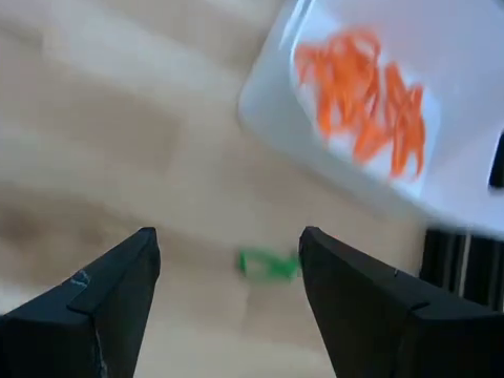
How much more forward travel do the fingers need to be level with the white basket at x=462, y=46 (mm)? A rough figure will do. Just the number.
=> 178
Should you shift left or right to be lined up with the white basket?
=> right
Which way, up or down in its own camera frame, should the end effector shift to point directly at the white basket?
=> up
